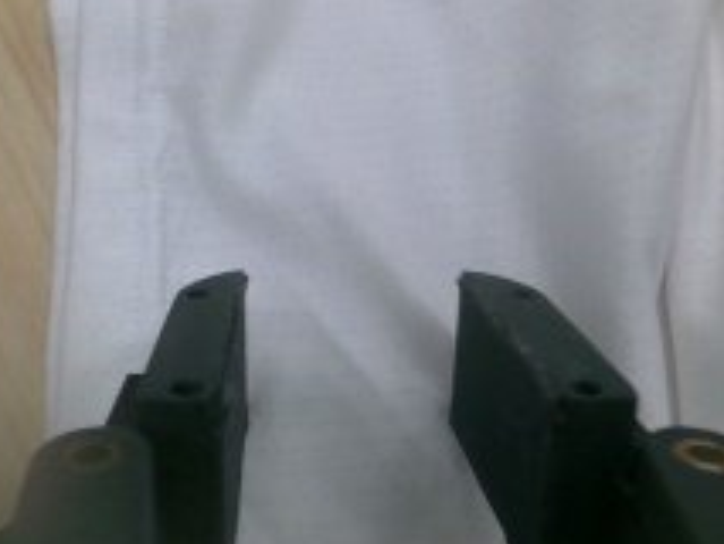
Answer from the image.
From the camera's point of view, how much farther is the spot at x=695, y=76 than the spot at x=365, y=355?
3.8 cm

What depth does the camera see the spot at x=311, y=501 at?
10.4 cm

Please give distance of the spot at x=565, y=532 from the spot at x=695, y=76.
10.4 cm

How far does the spot at x=565, y=532 lie from the point of view of this shot?
7.6 cm

